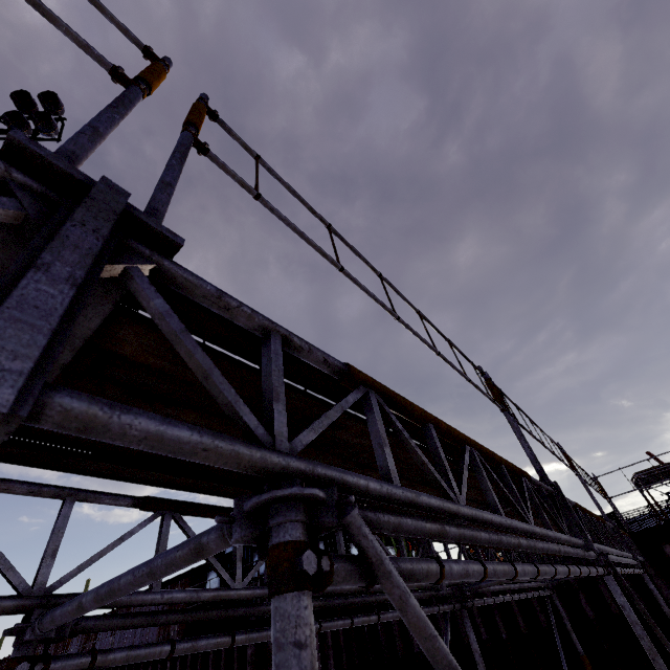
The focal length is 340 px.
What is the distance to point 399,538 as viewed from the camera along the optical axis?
135 inches

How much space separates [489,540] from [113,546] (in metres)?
1.75

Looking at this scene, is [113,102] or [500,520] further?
[500,520]

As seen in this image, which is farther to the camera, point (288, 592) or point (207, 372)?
point (207, 372)

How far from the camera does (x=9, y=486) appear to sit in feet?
4.80

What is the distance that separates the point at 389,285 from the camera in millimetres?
2773

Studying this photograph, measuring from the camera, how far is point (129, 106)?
1104 millimetres

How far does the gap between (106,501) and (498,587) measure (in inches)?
204

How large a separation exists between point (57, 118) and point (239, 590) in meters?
13.0

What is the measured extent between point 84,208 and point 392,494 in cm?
103

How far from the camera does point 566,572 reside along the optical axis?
2.06 metres

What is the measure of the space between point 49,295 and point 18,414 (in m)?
0.17

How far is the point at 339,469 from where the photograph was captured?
882 mm

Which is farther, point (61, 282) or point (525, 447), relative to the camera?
point (525, 447)

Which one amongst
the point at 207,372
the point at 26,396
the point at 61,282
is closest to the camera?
the point at 26,396

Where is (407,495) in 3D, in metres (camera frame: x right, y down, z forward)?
(0.23, 0.51, 1.06)

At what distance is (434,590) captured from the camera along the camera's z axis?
136 inches

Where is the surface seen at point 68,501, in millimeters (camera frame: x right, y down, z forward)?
(-1264, 792, 1589)

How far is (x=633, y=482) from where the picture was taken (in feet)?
50.6

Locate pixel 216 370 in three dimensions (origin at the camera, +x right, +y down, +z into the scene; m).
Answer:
(-0.27, 0.08, 0.76)

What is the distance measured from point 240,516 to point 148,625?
1.47 m

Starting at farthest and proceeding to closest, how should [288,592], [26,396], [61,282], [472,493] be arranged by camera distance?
[472,493]
[288,592]
[61,282]
[26,396]

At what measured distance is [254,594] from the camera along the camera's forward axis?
2.00 meters
